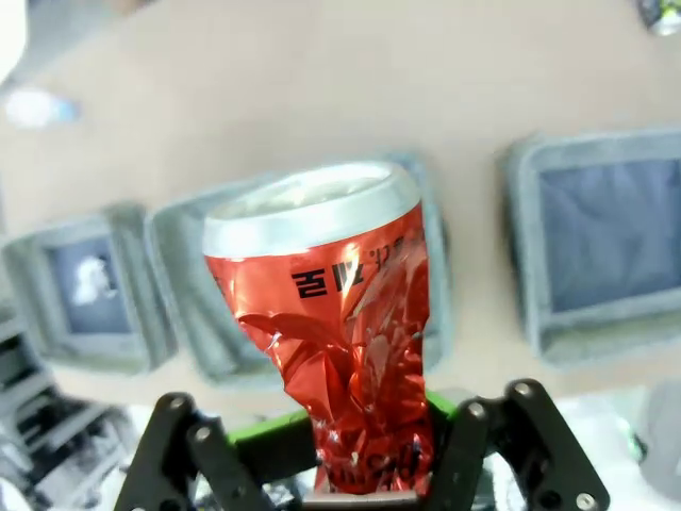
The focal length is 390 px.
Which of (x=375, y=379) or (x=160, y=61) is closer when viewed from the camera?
(x=375, y=379)

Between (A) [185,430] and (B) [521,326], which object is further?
(B) [521,326]

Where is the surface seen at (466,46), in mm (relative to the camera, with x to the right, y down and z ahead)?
(132, -226, 351)

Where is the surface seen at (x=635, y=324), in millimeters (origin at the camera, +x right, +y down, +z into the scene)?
(339, 71, 354)

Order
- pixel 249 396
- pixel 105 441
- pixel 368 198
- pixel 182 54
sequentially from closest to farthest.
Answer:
pixel 368 198, pixel 182 54, pixel 249 396, pixel 105 441

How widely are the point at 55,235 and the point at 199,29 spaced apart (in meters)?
0.384

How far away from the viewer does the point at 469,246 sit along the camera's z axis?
404 mm

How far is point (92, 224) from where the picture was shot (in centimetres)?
48.4

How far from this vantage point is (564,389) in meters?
0.421

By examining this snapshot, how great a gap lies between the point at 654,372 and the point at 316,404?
20.84 inches

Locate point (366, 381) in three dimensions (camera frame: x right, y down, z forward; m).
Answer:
(0.007, 0.030, 0.094)

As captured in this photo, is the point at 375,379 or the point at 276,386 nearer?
the point at 375,379

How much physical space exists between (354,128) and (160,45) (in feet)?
0.927

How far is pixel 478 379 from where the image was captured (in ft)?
1.442

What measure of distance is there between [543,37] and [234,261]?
0.416 metres

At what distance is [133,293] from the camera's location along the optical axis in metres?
0.427

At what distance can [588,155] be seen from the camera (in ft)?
1.123

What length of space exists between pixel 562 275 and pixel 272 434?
15.10 inches

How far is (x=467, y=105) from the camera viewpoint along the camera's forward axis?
14.49 inches

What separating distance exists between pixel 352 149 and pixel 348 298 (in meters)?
0.340

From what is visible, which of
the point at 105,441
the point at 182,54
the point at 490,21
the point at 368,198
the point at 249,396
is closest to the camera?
the point at 368,198

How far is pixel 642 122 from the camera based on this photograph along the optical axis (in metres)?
0.326

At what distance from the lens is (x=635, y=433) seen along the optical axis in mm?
530
